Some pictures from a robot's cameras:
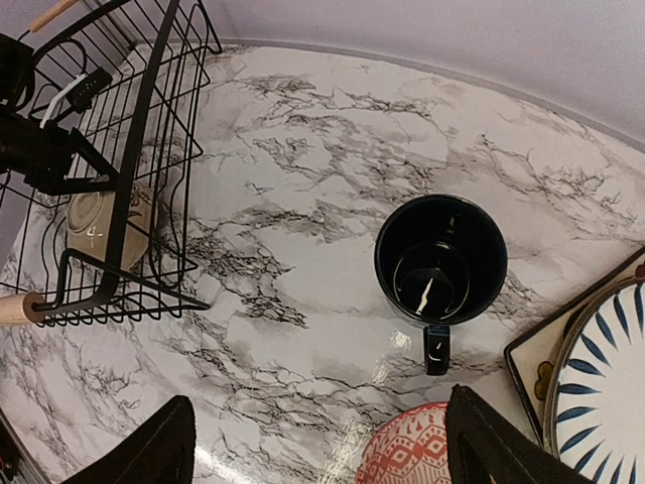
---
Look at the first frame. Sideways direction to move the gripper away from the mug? Left.
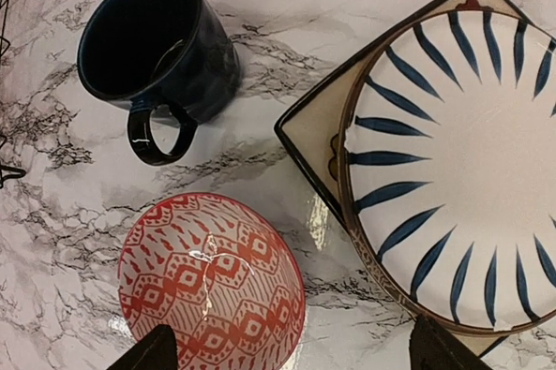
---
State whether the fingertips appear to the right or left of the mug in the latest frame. Right.
